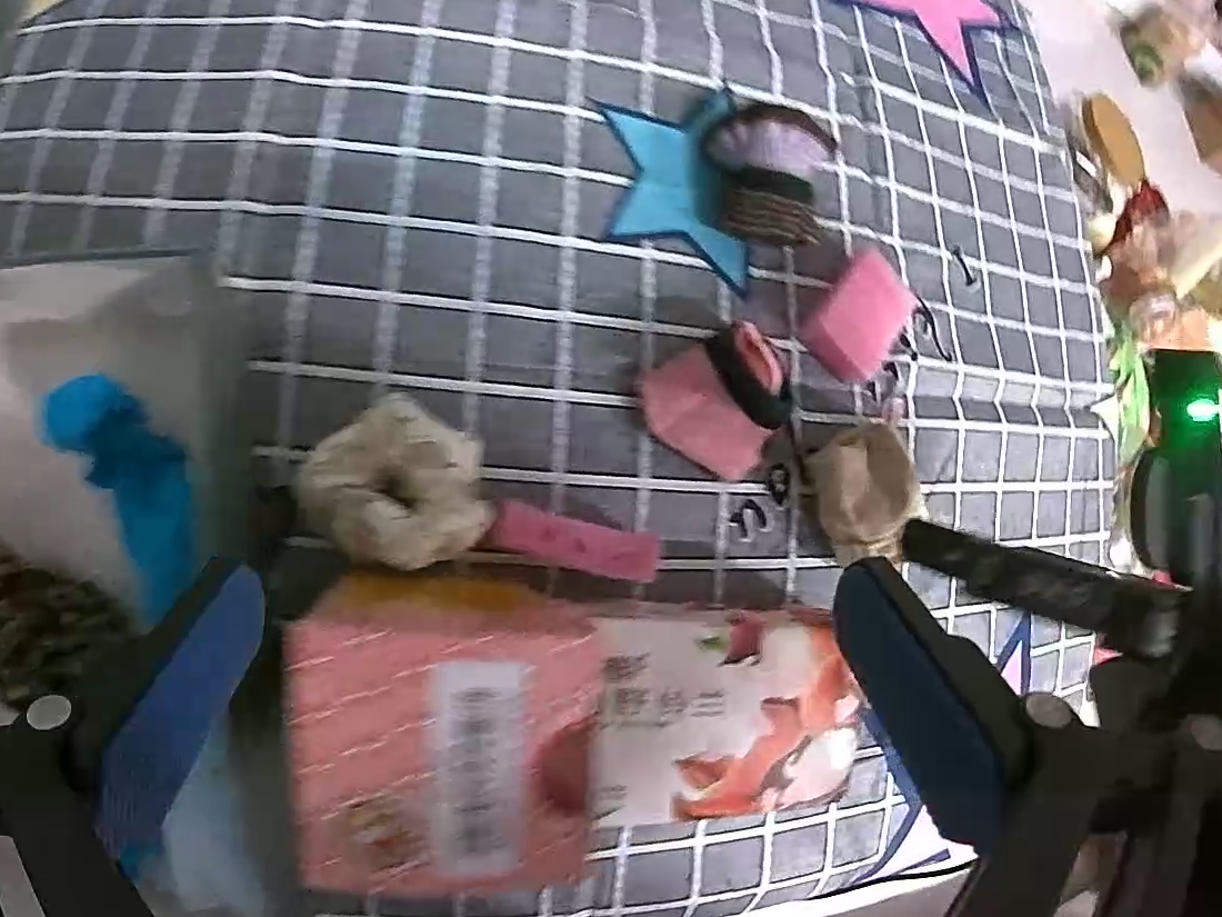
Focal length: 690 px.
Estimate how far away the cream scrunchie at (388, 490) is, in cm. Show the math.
True span: about 6.5 cm
Edges: (356, 561), (441, 420)
Span in the image = sqrt((441 - 356)^2 + (561 - 420)^2) = 165 px
Distance from the camera = focal length * true span / span in the image = 690 * 6.5 / 165 = 27.2 cm
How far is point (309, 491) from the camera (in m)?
0.273
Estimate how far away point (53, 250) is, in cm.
28.1
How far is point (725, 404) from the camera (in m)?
0.308
